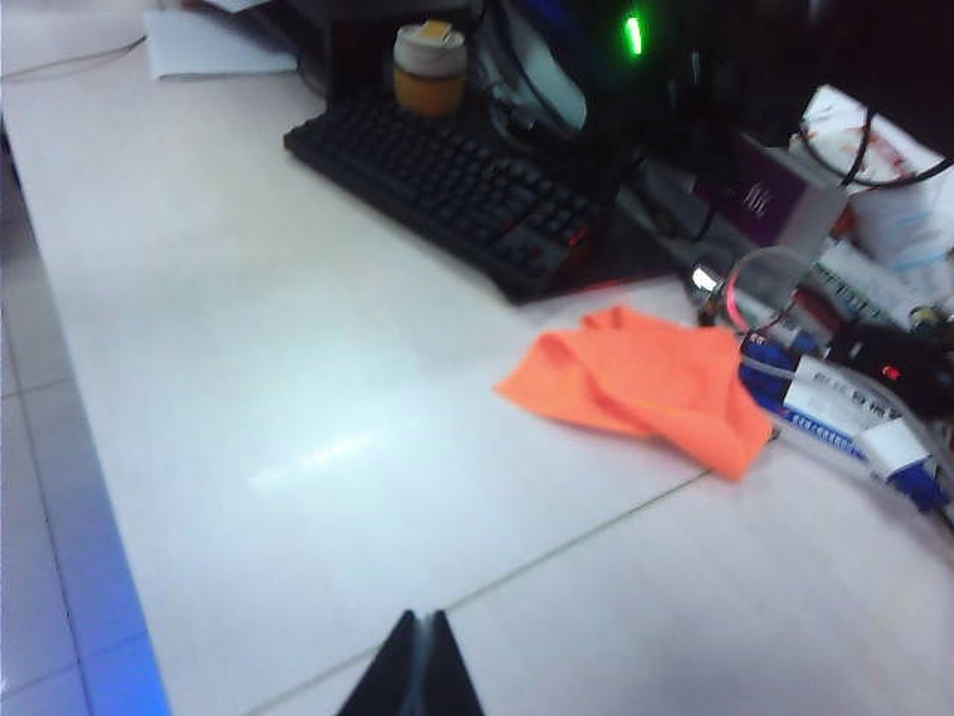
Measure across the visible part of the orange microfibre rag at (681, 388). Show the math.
Real span: about 20.6 cm
Endpoints: (537, 340), (766, 417)
Span in pixels = sqrt((766 - 537)^2 + (417 - 340)^2) = 242 px
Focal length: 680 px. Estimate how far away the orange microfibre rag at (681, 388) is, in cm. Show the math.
Distance from the camera = focal length * real span / span in pixels = 680 * 20.6 / 242 = 57.9 cm
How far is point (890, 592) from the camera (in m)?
0.508
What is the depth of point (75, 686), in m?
1.116
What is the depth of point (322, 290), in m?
0.644
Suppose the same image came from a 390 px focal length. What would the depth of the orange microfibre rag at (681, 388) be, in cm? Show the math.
Distance from the camera = focal length * real span / span in pixels = 390 * 20.6 / 242 = 33.2 cm
